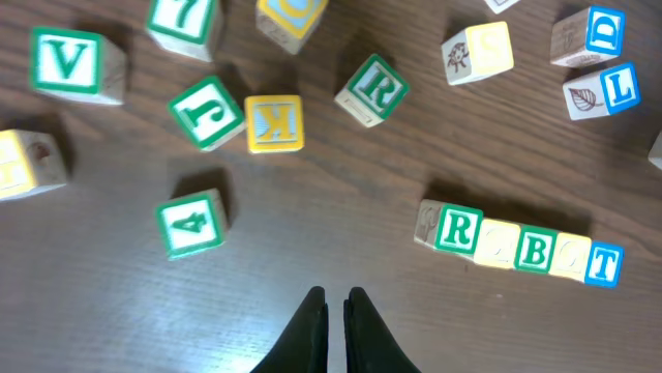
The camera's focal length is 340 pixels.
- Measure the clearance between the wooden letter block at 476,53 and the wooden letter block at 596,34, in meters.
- Approximately 0.056 meters
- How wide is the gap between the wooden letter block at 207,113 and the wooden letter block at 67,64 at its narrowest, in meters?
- Approximately 0.031 meters
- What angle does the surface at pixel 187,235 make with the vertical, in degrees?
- Approximately 89 deg
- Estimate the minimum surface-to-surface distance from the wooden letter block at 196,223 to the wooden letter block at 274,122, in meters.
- Approximately 0.030 meters
